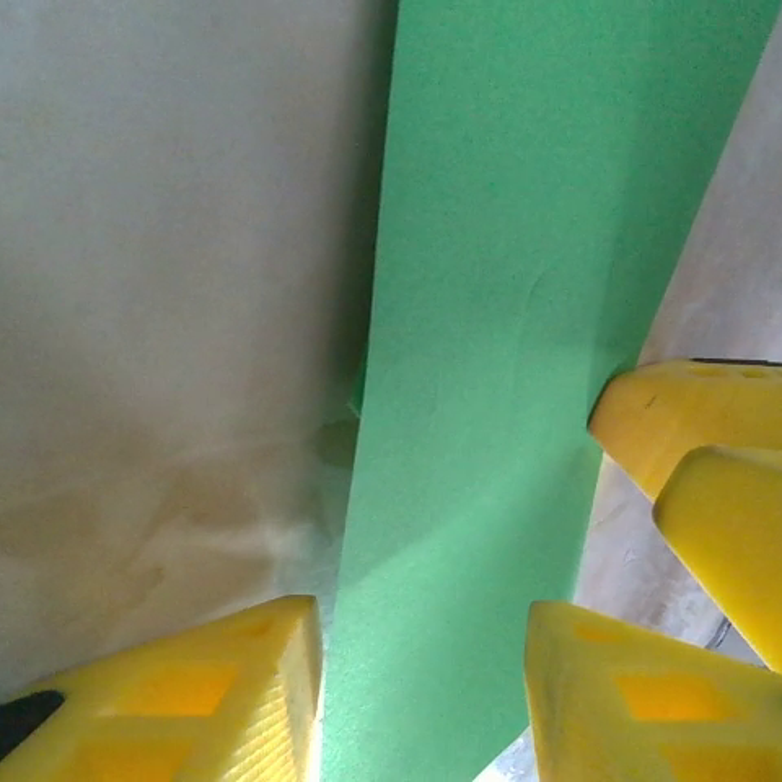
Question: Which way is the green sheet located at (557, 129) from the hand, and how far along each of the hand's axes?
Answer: Approximately 0.7 in to the right, 2.6 in up and 1.2 in forward.

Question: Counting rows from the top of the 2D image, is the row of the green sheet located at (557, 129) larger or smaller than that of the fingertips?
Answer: The row number is smaller for the green sheet located at (557, 129).

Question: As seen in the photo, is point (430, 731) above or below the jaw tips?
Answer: In the photo, point (430, 731) is below the jaw tips.

